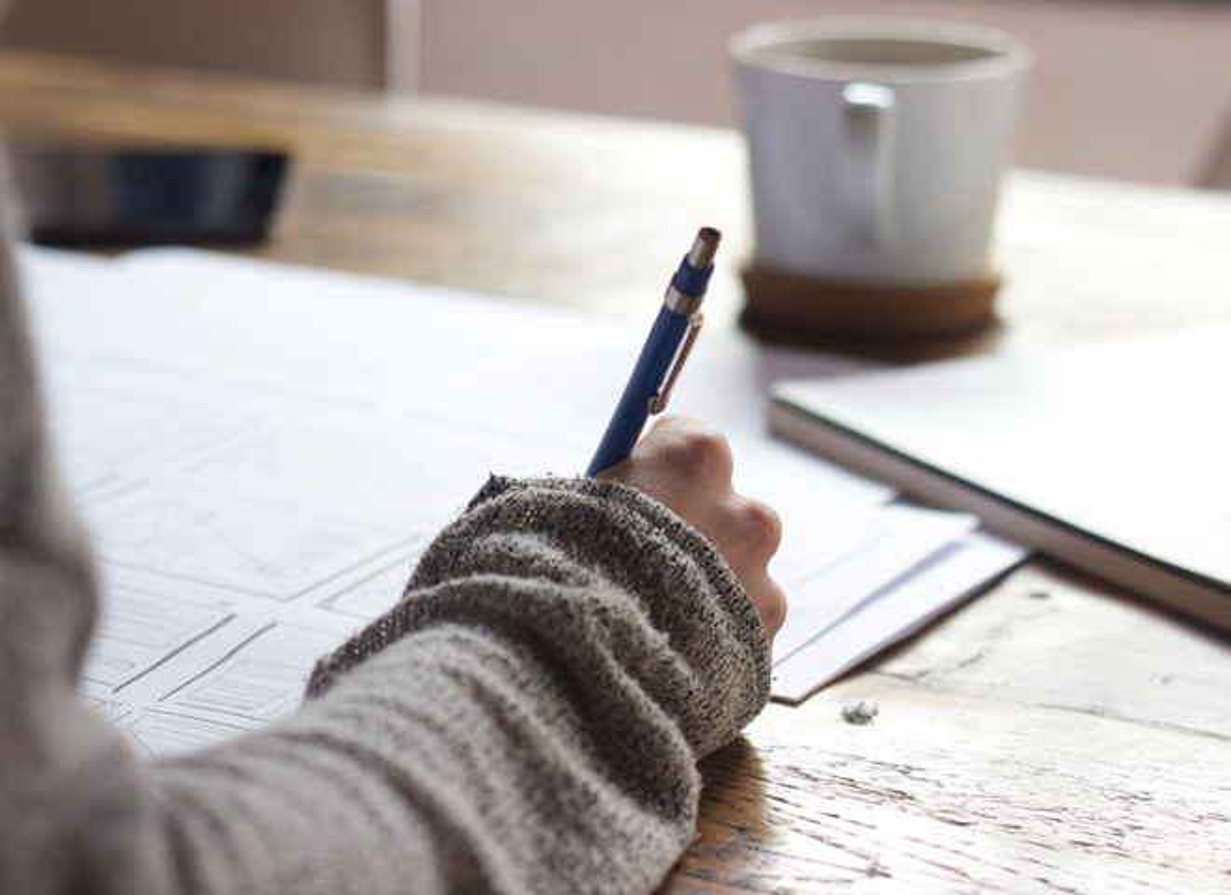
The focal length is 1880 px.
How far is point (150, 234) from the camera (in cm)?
75.5
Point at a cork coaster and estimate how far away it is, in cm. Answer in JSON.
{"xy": [862, 308], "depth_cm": 65.3}
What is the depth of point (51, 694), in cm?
33.4
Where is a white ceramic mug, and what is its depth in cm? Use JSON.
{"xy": [877, 146], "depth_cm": 61.6}
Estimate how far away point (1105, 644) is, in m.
0.465
